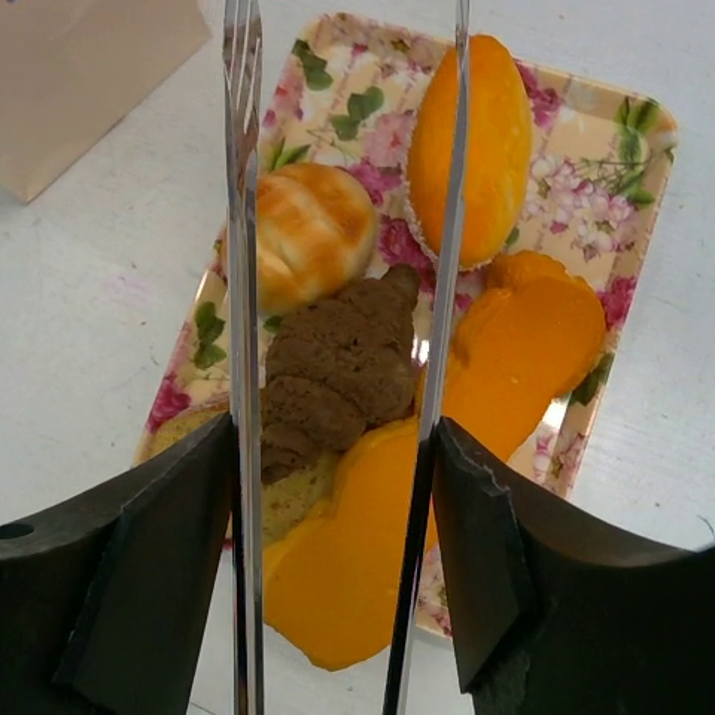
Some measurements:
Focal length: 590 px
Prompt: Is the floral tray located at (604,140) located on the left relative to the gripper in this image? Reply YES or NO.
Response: NO.

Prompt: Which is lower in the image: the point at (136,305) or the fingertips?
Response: The fingertips.

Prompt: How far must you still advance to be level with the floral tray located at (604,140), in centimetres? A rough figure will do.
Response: 22cm.

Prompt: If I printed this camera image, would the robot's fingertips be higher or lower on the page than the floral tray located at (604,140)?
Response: Lower.

